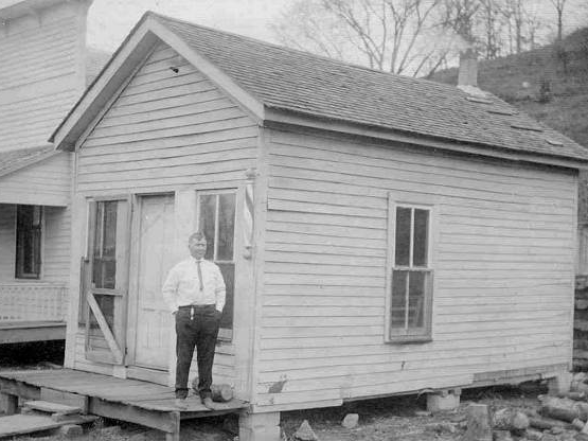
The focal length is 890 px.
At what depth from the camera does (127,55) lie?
1165 cm

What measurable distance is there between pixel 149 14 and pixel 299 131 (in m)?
2.58

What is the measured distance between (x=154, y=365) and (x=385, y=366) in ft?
9.76

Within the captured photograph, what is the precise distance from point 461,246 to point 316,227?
2.85 m

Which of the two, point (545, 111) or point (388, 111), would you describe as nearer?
point (388, 111)

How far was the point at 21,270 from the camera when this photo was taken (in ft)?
62.4

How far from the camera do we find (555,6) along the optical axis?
45.4m

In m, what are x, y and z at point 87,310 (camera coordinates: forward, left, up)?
(12.43, 2.87, -1.24)

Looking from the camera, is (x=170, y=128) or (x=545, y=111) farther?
(x=545, y=111)

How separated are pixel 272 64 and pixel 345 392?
14.4 feet

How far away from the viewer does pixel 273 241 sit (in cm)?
1010

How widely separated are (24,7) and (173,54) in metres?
10.3

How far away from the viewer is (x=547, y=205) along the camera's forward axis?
13.9 metres

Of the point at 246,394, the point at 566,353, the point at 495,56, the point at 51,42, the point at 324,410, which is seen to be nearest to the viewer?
the point at 246,394

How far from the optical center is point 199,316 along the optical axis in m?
9.64

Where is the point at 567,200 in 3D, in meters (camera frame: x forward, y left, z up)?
(14.29, -4.38, 0.31)

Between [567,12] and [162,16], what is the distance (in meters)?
37.5

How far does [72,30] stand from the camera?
772 inches

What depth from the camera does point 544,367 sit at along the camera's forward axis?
13.9m

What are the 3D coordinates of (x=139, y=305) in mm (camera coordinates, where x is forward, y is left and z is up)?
(11857, 2048, -1129)

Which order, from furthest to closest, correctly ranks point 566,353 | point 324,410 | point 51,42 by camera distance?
point 51,42 → point 566,353 → point 324,410

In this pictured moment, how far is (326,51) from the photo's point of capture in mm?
41768

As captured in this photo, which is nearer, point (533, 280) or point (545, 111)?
point (533, 280)
